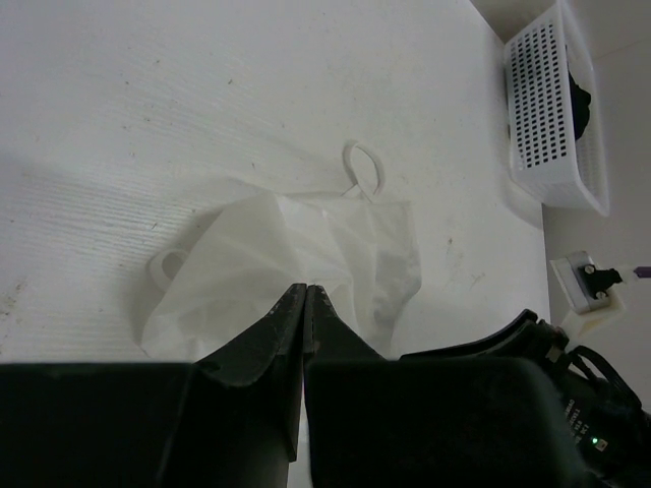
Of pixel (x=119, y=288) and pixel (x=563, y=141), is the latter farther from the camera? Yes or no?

Yes.

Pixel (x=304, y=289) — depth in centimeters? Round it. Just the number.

14

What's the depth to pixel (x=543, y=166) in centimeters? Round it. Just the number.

63

